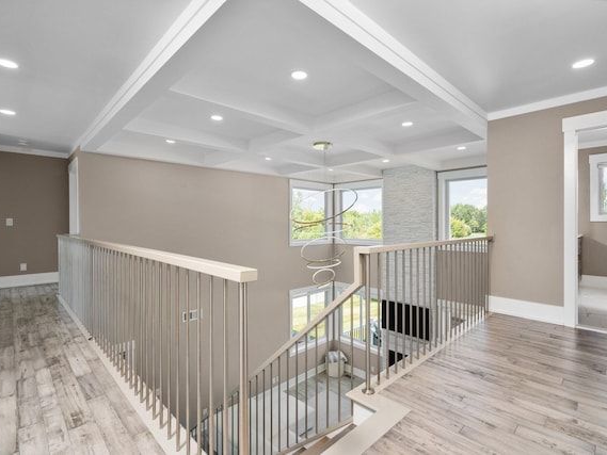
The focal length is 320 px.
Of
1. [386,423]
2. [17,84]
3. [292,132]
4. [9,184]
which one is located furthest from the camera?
[9,184]

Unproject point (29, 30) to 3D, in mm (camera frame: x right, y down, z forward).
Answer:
(-1801, -1298, 2145)

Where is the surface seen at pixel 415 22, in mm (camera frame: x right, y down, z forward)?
(720, -1315, 2055)

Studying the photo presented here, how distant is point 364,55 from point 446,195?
5.02 m

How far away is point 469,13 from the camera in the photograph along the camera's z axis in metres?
1.97

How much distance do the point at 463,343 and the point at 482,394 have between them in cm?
89

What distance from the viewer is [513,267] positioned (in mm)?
3663

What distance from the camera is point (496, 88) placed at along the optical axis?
3094mm

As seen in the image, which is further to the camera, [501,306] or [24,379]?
[501,306]

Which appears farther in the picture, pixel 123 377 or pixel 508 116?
pixel 508 116

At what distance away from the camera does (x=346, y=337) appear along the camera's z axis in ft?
27.2

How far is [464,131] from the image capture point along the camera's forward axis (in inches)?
179

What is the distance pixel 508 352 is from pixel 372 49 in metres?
2.63

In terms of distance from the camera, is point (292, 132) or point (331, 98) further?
point (292, 132)

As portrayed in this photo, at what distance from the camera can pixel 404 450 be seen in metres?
1.60

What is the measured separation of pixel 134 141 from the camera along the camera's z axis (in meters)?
5.15

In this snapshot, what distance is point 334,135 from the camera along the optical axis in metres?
4.25

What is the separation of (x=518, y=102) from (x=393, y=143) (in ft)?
6.83

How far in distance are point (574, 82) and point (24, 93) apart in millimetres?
5217

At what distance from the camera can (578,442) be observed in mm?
1613

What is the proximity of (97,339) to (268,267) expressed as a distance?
4.45 meters

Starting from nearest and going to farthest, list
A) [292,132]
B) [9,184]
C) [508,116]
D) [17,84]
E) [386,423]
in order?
[386,423] → [17,84] → [508,116] → [292,132] → [9,184]

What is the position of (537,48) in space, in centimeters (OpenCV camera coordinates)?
(174, -134, 238)
